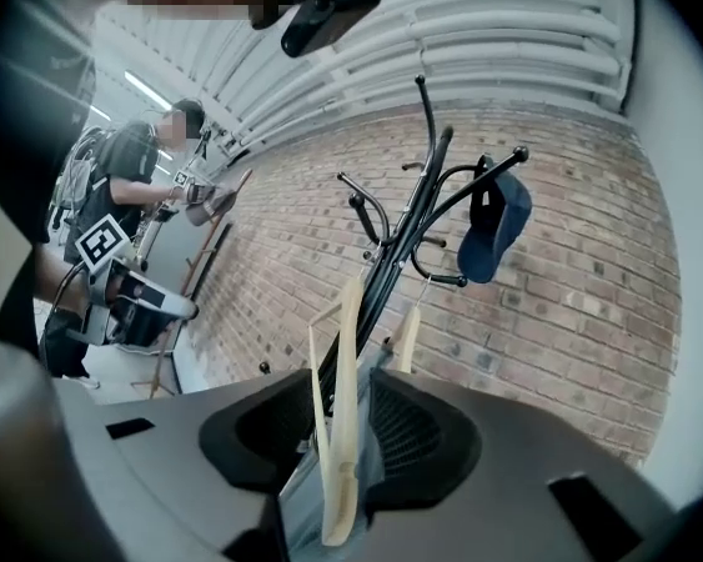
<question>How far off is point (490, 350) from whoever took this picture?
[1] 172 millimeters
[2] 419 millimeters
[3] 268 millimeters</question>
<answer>[2] 419 millimeters</answer>
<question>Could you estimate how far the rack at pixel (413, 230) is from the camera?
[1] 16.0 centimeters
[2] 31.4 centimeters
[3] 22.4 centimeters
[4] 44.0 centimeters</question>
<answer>[2] 31.4 centimeters</answer>
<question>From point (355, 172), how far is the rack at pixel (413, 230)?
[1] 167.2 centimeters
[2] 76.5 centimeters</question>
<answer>[2] 76.5 centimeters</answer>
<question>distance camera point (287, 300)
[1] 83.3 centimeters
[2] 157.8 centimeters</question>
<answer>[1] 83.3 centimeters</answer>
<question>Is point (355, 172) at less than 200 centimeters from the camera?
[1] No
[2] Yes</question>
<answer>[2] Yes</answer>
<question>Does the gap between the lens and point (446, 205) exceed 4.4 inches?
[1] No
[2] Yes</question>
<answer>[2] Yes</answer>
